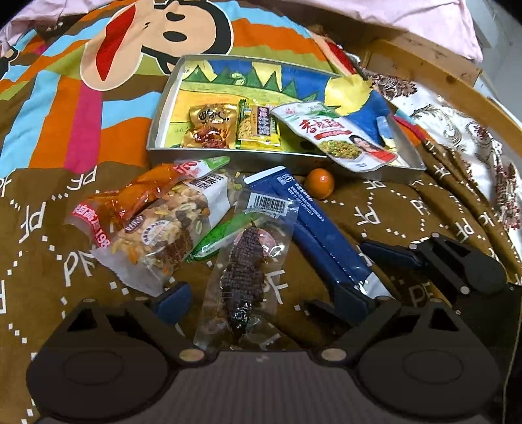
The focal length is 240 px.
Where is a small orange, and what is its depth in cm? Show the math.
Position in the image: (320, 183)
Opposite edges: (309, 172), (331, 194)
Apparent span = √((331 - 309)² + (194 - 172)²) = 31 px
Actual span ≈ 3.3 cm
Distance = focal length · actual span / apparent span = 240 · 3.3 / 31 = 25.5 cm
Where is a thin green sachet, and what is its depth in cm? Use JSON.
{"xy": [215, 241], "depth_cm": 18.3}
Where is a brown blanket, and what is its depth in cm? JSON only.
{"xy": [375, 208], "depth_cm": 25.3}
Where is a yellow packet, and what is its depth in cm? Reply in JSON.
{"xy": [259, 127], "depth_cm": 27.7}
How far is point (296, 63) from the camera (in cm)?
40.2
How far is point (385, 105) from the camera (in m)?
0.350
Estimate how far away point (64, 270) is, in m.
0.115
